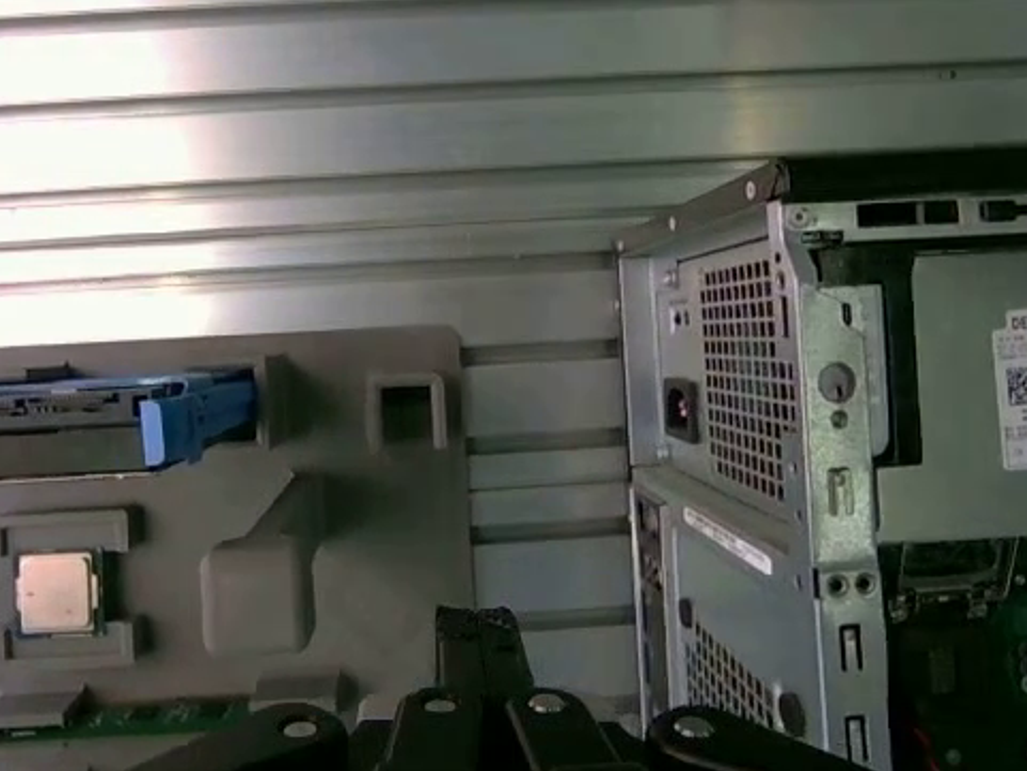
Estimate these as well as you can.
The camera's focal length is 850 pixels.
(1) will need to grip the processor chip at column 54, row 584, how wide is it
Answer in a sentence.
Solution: The real-world width of the processor chip at column 54, row 584 is close to 34 millimeters.
